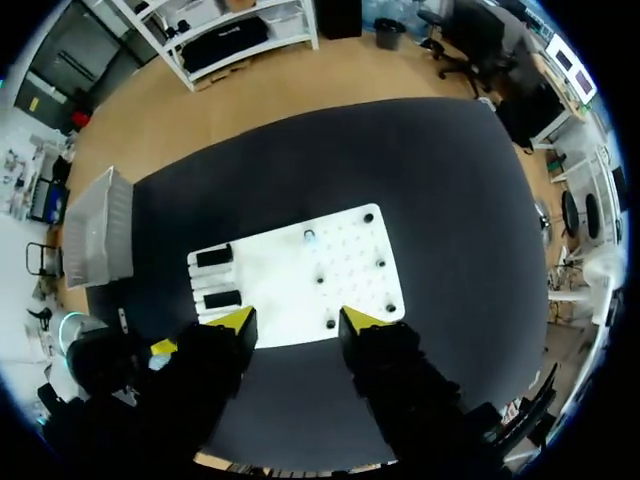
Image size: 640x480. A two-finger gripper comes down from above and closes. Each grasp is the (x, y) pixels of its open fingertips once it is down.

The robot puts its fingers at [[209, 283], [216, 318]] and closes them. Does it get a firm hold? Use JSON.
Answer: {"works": true}

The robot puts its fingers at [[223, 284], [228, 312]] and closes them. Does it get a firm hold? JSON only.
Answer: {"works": true}

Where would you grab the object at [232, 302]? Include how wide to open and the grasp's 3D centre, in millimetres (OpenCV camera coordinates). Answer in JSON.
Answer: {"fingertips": [[223, 284], [228, 313]], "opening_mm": 42, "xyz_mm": [-114, 93, 275]}

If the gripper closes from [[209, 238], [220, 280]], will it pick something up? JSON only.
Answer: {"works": true}

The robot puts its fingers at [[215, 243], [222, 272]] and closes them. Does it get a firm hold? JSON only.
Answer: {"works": true}

